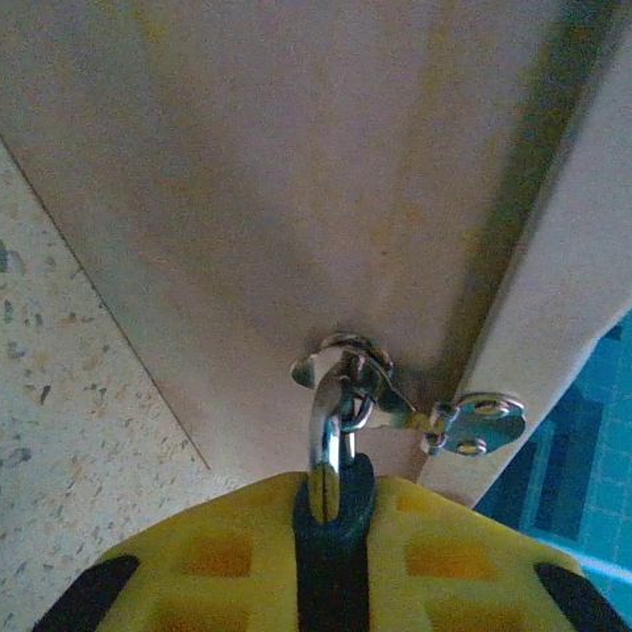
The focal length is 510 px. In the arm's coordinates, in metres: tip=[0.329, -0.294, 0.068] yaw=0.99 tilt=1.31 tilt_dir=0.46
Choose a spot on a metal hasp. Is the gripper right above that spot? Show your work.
Metal hasp: at (473, 421)
Spot straight below the gripper: (68, 414)
Offset right in the image ~ 0.012 m
Offset up in the image ~ 0.023 m
Image right, in the arm's axes = (cos(yaw), sin(yaw)) = (cos(0.99), sin(0.99)) = (0.549, 0.836)
Image up, in the arm's axes = (-sin(yaw), cos(yaw)) = (-0.836, 0.549)
Move = offset right * image right + offset up * image up = 0.012 * (0.549, 0.836) + 0.023 * (-0.836, 0.549) = (-0.013, 0.023) m
Goal = tip + move = (0.329, -0.294) + (-0.013, 0.023) = (0.316, -0.271) m
Distance to move = sqrt((-0.013)**2 + 0.023**2) = 0.026 m
Lined up (within 0.02 m)? 0.026 >= 0.02, so no
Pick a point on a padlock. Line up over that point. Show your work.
Padlock: at (341, 486)
Spot straight below the gripper: (68, 414)
Offset right in the image ~ -0.002 m
Offset up in the image ~ 0.019 m, after correcting for the viewing angle (in raw pixels, the point is below the landing spot)
Image right, in the arm's axes = (cos(yaw), sin(yaw)) = (cos(0.99), sin(0.99)) = (0.549, 0.836)
Image up, in the arm's axes = (-sin(yaw), cos(yaw)) = (-0.836, 0.549)
Move = offset right * image right + offset up * image up = -0.002 * (0.549, 0.836) + 0.019 * (-0.836, 0.549) = (-0.017, 0.009) m
Goal = tip + move = (0.329, -0.294) + (-0.017, 0.009) = (0.312, -0.285) m
Distance to move = sqrt((-0.017)**2 + 0.009**2) = 0.019 m
Lined up before moving (within 0.02 m)? 0.019 < 0.02, so yes
